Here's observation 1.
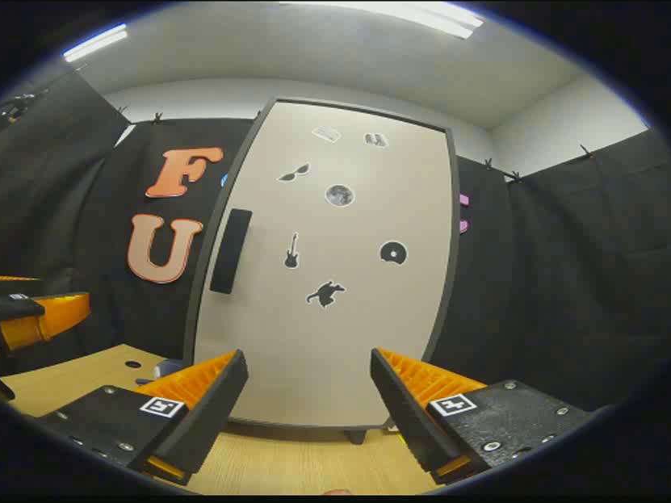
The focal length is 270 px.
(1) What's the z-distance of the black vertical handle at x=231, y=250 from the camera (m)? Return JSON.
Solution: {"answer_m": 0.325}
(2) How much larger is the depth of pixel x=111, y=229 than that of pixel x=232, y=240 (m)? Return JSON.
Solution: {"answer_m": 0.333}
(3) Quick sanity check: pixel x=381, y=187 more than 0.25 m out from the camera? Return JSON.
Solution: {"answer": true}
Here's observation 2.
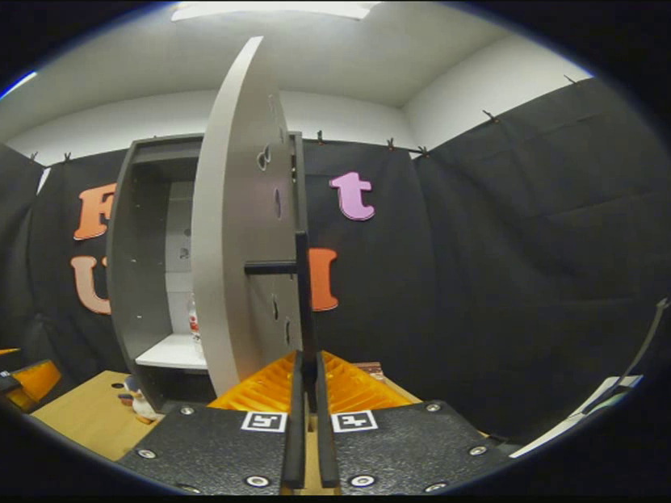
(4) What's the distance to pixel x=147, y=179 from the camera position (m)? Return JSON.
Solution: {"answer_m": 0.208}
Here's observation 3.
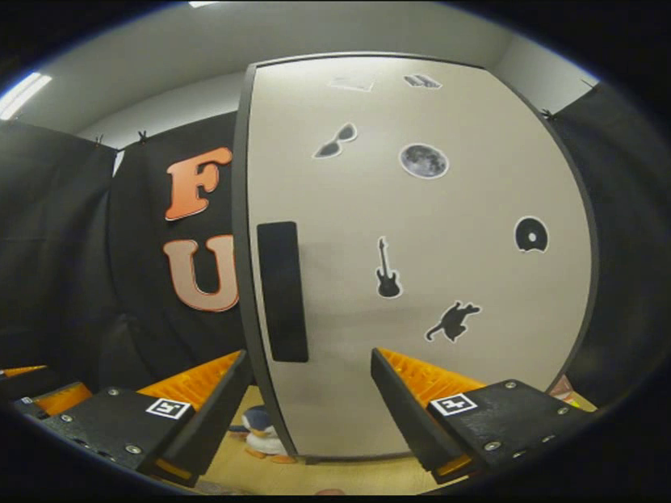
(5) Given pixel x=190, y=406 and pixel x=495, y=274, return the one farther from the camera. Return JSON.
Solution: {"answer": "pixel x=495, y=274"}
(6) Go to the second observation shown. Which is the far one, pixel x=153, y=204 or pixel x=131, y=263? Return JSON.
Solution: {"answer": "pixel x=153, y=204"}
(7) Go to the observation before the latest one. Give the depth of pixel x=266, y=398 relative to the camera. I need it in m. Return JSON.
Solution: {"answer_m": 0.081}
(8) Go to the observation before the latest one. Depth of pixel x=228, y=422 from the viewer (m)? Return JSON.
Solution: {"answer_m": 0.057}
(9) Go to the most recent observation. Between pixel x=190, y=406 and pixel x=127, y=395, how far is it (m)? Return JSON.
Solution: {"answer_m": 0.026}
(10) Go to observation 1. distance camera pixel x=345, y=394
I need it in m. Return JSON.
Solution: {"answer_m": 0.331}
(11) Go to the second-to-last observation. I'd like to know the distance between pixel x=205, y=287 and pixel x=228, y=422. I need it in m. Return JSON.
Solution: {"answer_m": 0.055}
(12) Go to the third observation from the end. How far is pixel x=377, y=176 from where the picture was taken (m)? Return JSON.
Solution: {"answer_m": 0.395}
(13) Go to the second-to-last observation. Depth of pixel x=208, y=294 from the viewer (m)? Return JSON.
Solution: {"answer_m": 0.088}
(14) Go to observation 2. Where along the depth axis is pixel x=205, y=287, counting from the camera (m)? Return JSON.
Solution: {"answer_m": 0.088}
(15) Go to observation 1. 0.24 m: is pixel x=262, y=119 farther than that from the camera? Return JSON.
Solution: {"answer": true}
